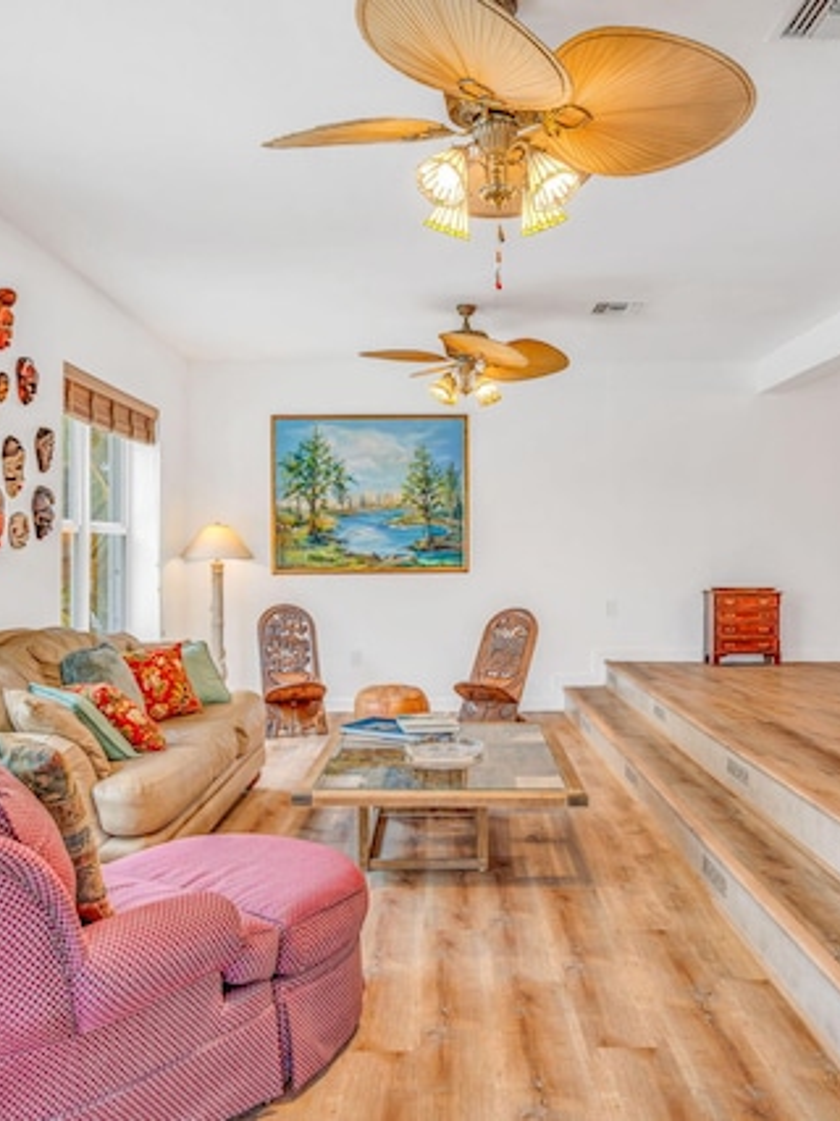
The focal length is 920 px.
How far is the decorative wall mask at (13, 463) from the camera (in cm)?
419.5
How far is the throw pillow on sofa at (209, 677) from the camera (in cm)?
491.0
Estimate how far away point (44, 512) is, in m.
4.516
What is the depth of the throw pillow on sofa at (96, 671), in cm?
400.6
